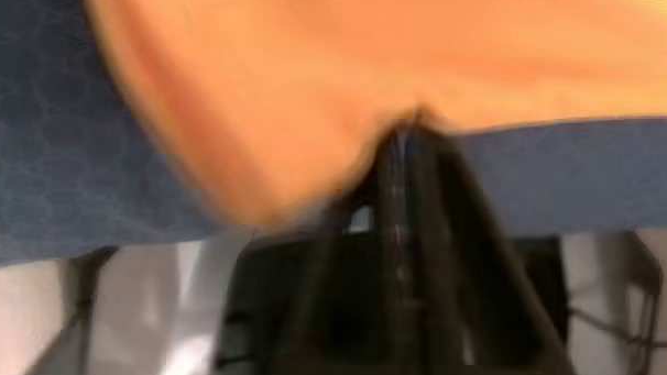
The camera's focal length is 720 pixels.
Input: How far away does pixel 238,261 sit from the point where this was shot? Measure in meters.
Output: Roughly 0.490 m from the viewpoint.
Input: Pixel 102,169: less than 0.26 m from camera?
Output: Yes
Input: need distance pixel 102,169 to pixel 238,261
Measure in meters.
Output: 0.365 m or so.
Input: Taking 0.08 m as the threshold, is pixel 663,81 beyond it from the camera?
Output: Yes
